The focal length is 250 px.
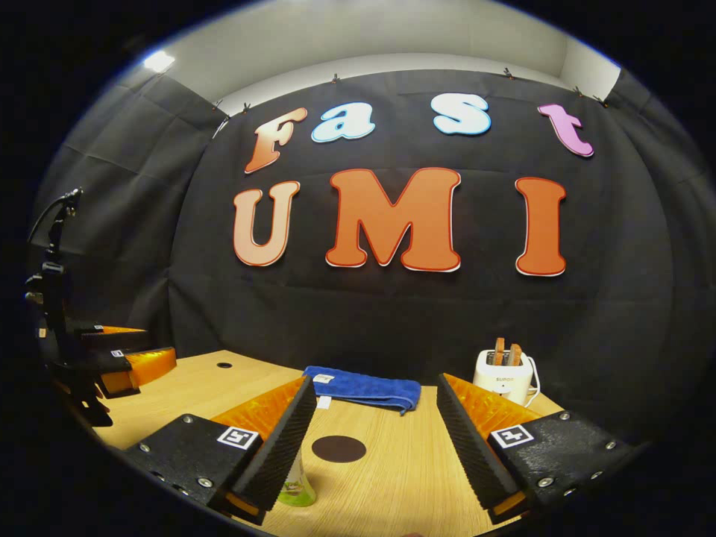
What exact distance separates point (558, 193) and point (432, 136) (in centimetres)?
44.3

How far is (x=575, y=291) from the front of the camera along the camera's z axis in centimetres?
44.0

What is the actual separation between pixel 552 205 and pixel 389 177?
0.488 meters

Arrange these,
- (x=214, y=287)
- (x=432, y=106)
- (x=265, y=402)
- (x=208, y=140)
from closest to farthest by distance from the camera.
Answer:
(x=265, y=402)
(x=432, y=106)
(x=214, y=287)
(x=208, y=140)

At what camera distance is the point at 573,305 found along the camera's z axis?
0.440m

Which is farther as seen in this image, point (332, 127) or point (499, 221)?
point (332, 127)

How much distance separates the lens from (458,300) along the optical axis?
1.857 ft

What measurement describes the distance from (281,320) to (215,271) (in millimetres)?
380

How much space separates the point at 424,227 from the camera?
606 mm

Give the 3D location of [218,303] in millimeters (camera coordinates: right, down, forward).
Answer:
(-544, 151, 814)

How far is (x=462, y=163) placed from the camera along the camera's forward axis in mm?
594

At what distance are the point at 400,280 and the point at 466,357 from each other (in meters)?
0.301

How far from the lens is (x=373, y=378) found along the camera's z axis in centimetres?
61.4

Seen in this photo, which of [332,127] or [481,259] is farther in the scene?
[332,127]

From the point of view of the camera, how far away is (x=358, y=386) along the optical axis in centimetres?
57.0

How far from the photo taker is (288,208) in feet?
2.486

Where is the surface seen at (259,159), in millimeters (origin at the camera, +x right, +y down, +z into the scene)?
(-430, -530, 877)

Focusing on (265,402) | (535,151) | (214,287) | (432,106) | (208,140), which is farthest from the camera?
(208,140)

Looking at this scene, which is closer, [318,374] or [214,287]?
[318,374]

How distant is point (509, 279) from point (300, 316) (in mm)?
608

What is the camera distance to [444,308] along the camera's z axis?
57.8 cm

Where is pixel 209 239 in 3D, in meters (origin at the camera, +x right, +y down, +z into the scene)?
(-0.626, -0.143, 0.867)

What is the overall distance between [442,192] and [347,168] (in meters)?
0.319
